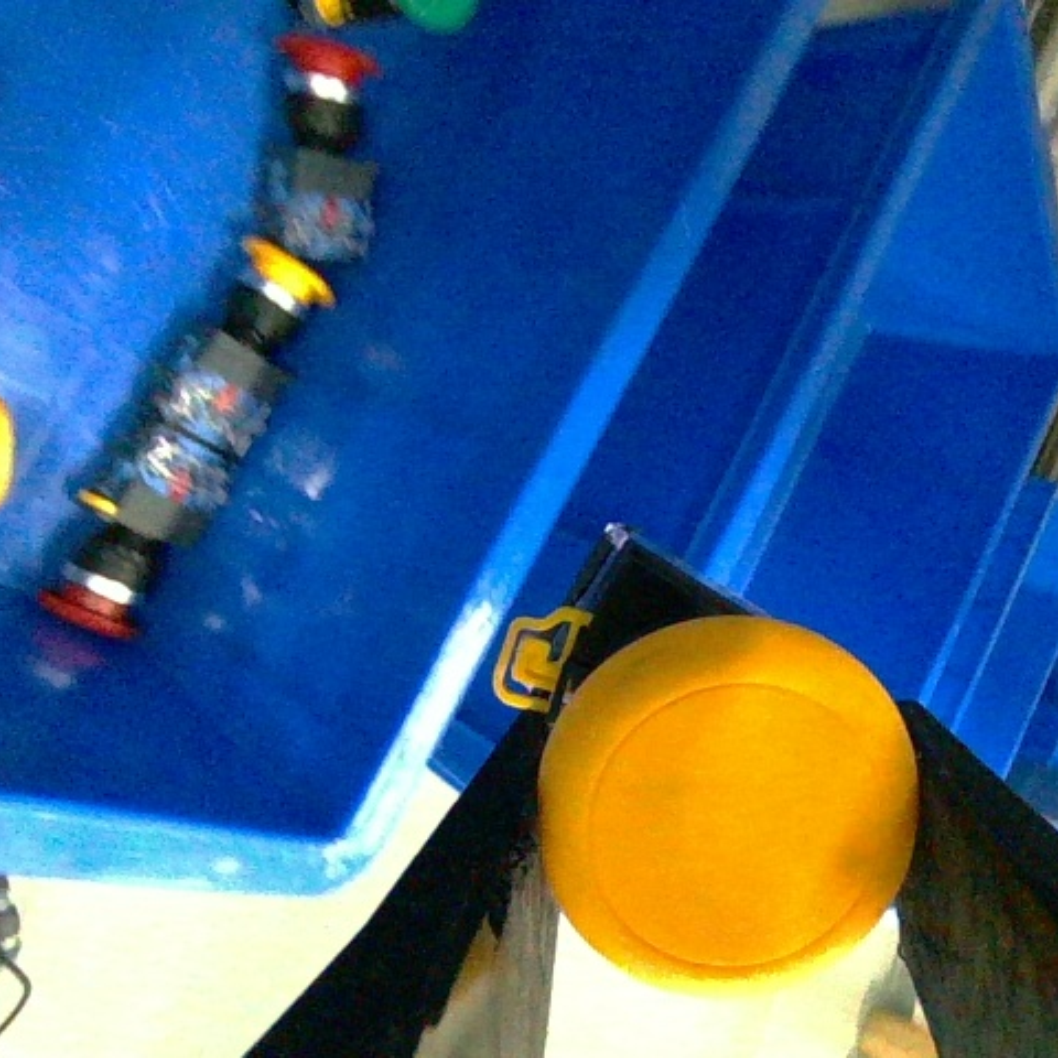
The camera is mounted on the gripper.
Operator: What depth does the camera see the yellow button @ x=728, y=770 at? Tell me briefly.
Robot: Estimated at 8.0 centimeters.
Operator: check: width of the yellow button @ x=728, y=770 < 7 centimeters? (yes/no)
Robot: yes
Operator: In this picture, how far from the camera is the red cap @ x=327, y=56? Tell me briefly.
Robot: Roughly 32.7 centimeters.
